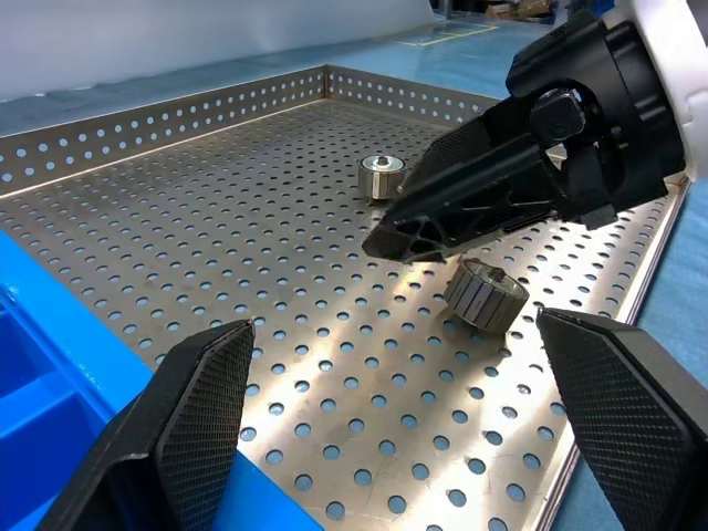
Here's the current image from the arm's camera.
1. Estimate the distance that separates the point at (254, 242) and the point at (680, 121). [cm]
Looks like 21.6 cm.
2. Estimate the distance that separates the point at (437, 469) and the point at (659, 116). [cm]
Looks like 13.2 cm.
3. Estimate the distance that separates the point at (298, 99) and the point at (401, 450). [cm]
Looks like 43.6 cm.
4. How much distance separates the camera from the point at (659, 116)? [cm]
Estimated at 12.4 cm.
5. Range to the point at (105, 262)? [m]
Approximately 0.250 m.
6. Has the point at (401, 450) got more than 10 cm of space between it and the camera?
yes
